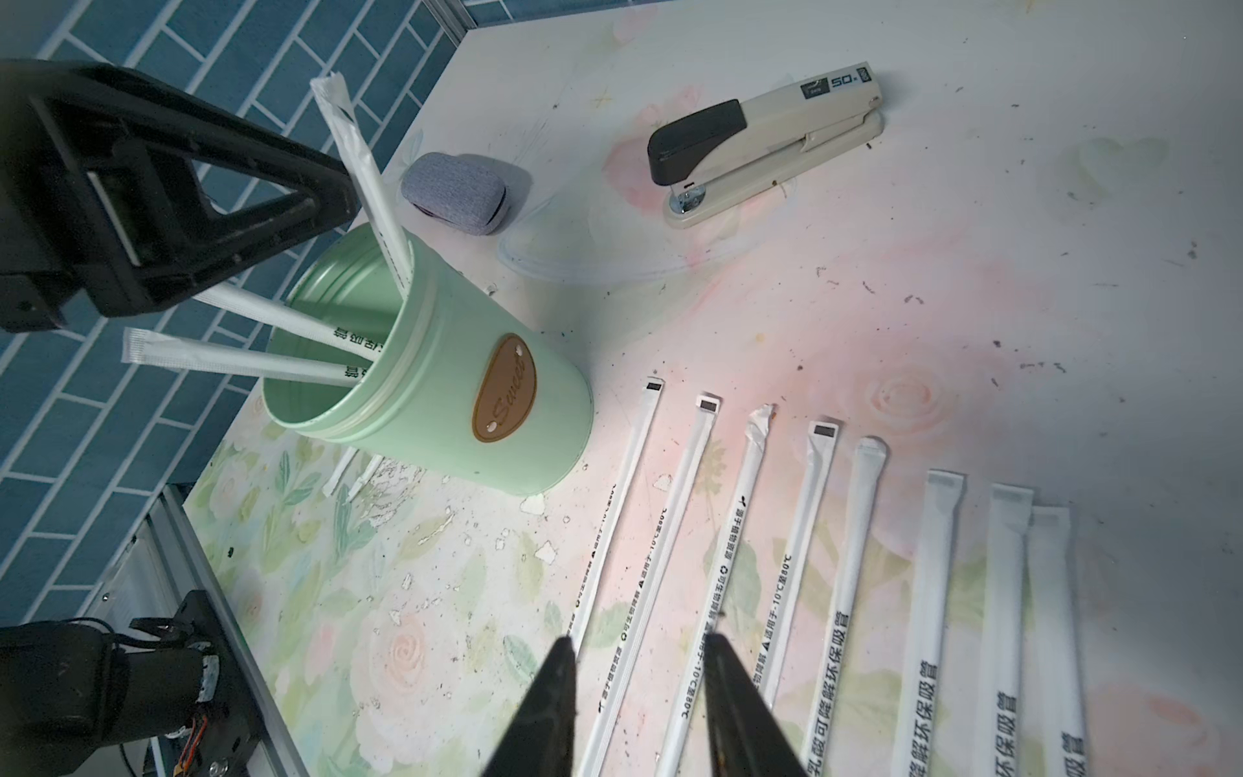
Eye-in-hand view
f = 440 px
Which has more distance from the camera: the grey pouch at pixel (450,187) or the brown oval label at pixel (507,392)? the grey pouch
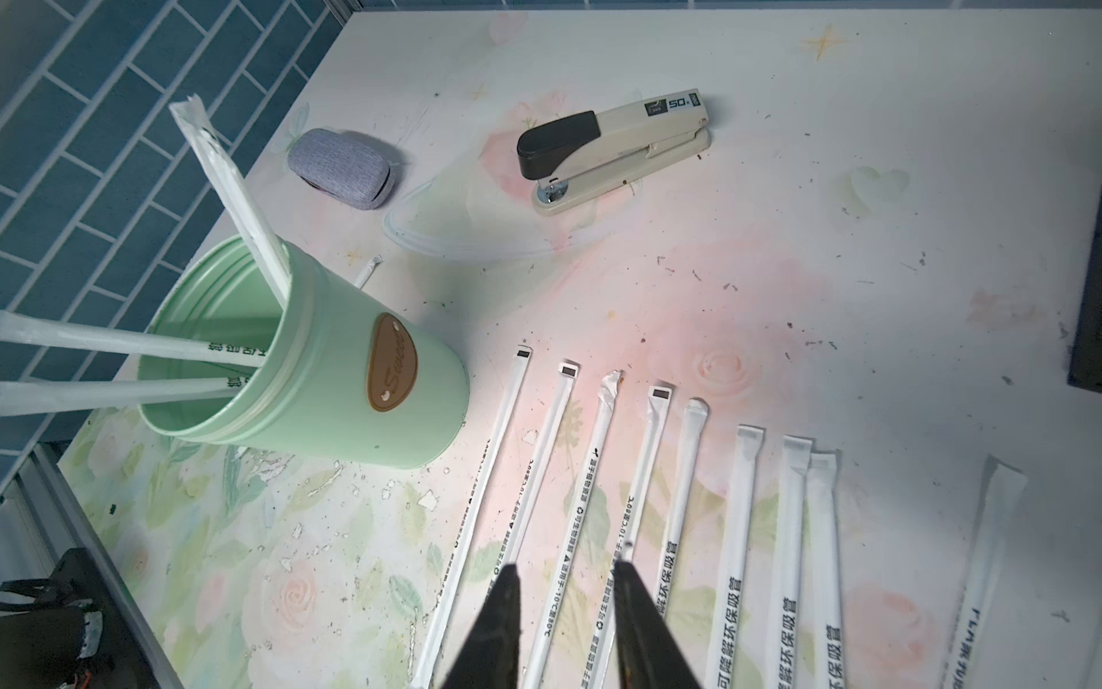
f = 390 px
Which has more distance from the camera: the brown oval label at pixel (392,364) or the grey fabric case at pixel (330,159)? the grey fabric case
